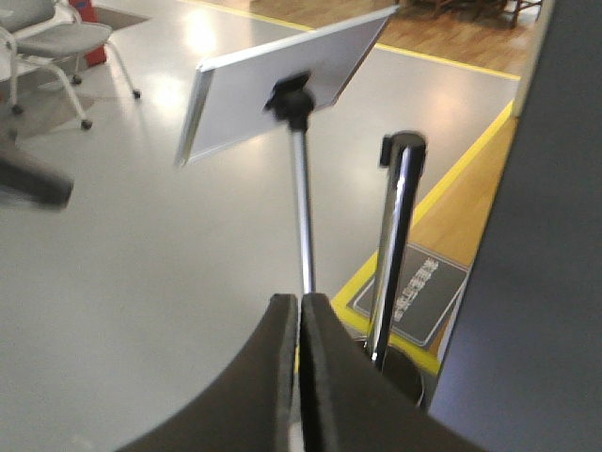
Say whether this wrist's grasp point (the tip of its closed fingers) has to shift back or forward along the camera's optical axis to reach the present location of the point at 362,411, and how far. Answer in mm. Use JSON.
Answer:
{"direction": "back", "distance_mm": 52}

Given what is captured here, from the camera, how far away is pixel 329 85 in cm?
64.7

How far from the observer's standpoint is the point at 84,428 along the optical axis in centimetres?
130.0

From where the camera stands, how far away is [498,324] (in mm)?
383

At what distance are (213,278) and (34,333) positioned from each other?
618 mm

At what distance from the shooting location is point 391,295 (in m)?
1.027

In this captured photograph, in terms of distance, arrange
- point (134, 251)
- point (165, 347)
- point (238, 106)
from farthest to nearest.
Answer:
point (134, 251) → point (165, 347) → point (238, 106)

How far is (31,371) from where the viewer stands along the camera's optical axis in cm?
145.6

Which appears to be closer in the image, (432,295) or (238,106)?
(238,106)

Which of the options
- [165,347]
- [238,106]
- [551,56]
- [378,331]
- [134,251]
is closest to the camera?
[551,56]

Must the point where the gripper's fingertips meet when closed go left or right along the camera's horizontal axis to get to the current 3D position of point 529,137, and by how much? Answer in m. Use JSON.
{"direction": "right", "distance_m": 0.148}

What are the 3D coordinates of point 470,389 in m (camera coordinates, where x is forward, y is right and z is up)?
(0.442, 0.156, -0.169)

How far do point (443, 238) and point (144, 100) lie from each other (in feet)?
6.975

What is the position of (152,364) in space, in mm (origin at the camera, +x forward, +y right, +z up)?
(1457, -476, -483)

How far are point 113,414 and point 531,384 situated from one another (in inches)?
49.87

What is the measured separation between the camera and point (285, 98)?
595 mm

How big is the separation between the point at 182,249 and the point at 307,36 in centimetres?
148.6

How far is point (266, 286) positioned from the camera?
1702 millimetres

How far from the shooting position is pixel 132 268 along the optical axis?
1.812 metres

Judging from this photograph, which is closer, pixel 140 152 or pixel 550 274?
pixel 550 274

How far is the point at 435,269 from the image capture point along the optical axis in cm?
179.2

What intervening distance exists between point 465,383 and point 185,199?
1878 mm

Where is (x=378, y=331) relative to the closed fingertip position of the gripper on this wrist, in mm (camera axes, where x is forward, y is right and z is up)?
(978, 174, -256)

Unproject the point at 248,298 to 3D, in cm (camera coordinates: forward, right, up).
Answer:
(165.6, -20.0, -31.6)

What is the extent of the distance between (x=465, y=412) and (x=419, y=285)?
129.4 cm

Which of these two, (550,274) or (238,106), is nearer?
(550,274)

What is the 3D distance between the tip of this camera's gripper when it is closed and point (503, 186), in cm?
25.2
